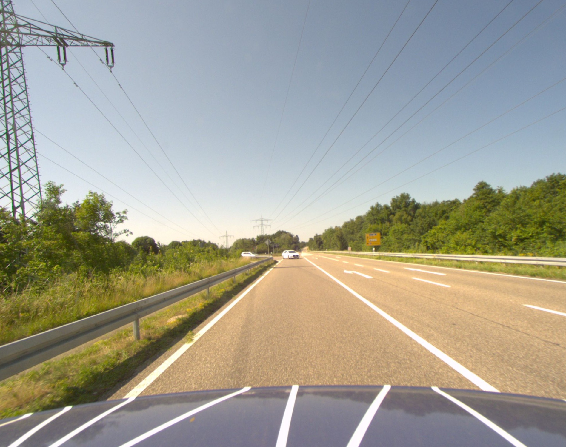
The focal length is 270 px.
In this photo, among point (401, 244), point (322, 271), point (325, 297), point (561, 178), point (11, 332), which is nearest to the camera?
point (11, 332)

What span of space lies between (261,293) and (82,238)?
1691cm

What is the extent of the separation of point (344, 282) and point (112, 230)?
54.3ft

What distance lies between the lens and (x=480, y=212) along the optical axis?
43428mm

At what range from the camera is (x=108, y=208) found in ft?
64.6

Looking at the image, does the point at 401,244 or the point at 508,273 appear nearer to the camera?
the point at 508,273

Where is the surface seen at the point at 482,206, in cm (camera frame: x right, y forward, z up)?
(3384, 4470, 277)

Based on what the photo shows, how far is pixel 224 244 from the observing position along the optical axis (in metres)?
43.4

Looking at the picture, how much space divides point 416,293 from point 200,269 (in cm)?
1510

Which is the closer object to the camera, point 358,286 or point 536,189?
point 358,286

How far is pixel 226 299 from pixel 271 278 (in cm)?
671

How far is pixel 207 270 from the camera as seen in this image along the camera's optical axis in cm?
1965

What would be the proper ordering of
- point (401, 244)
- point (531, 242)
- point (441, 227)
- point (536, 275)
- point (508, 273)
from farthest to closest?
point (401, 244), point (441, 227), point (531, 242), point (508, 273), point (536, 275)

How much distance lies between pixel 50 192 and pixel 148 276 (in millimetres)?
9729

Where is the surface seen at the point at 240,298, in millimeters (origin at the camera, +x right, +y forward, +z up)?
(-1476, 9510, -2688)

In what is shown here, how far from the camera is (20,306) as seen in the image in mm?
7667

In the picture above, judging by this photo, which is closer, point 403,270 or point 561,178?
point 403,270

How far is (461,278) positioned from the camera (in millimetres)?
12060

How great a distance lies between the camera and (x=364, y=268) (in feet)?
68.4

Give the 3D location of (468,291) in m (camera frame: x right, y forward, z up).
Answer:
(6.56, 9.05, -2.38)

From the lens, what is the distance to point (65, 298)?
8.35 meters

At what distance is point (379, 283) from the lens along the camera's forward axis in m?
11.9

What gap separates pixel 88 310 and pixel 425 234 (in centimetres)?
4399
